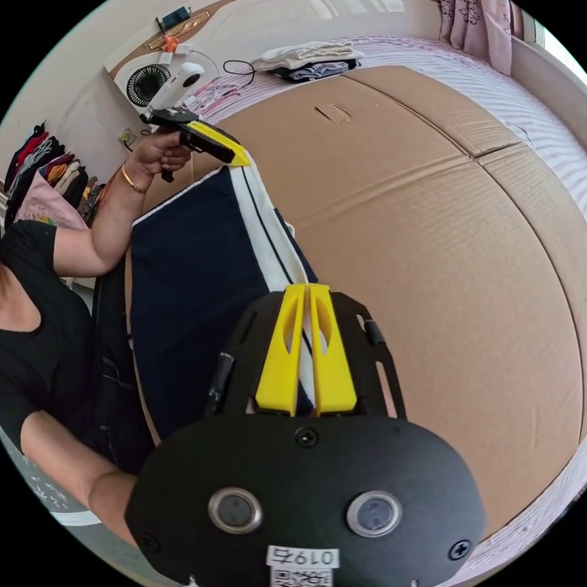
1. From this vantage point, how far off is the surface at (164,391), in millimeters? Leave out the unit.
473
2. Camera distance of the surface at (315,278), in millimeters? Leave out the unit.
425
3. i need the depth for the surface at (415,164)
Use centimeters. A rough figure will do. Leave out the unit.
44
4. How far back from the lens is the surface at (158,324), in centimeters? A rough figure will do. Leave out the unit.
53
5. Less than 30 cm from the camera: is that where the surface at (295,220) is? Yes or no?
no
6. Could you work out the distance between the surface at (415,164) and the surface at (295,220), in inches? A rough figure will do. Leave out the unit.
16
